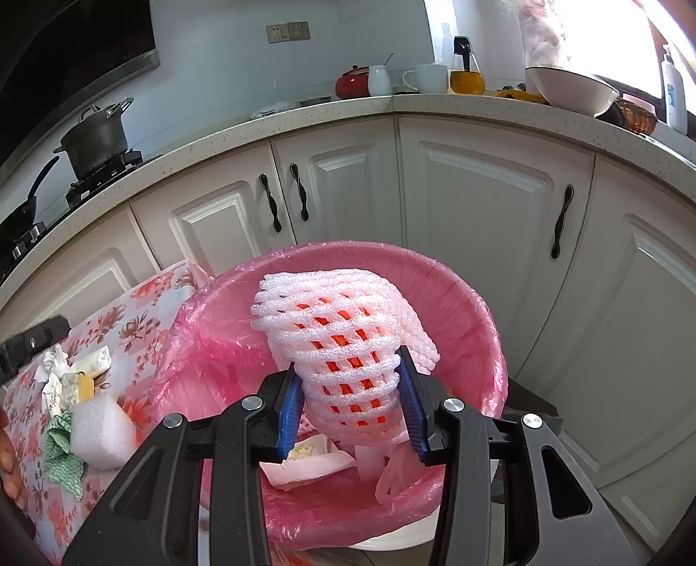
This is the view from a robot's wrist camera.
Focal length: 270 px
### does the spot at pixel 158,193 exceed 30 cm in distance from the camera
yes

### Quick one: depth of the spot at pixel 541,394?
The camera is 47.6 cm from the spot at pixel 541,394.

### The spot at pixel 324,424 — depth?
Depth: 10.5 cm.

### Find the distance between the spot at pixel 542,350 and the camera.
The depth is 44.7 cm.

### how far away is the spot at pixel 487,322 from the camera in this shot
Maybe 15.2 cm.

